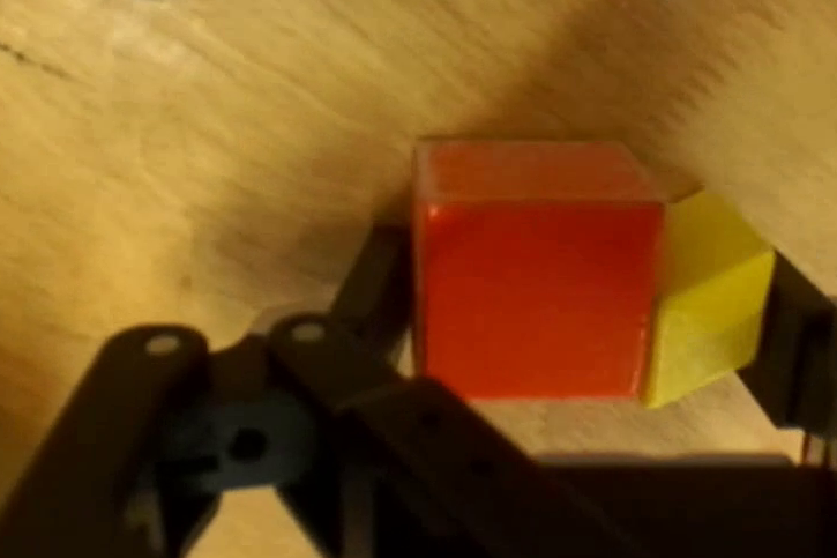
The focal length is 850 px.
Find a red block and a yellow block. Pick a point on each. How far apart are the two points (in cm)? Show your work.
Red block: pixel (543, 299), depth ~ 13.3 cm
Yellow block: pixel (711, 305), depth ~ 13.7 cm
Offset across the image ~ 2.8 cm
Depth offset = 13.7 - 13.3 = 0.4 cm
Total distance = sqrt(offset across the image**2 + depth offset**2) = sqrt(2.8**2 + 0.4**2) = 2.8 cm
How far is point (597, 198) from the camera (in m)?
0.128
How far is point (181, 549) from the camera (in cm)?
9.3
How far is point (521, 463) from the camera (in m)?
0.086
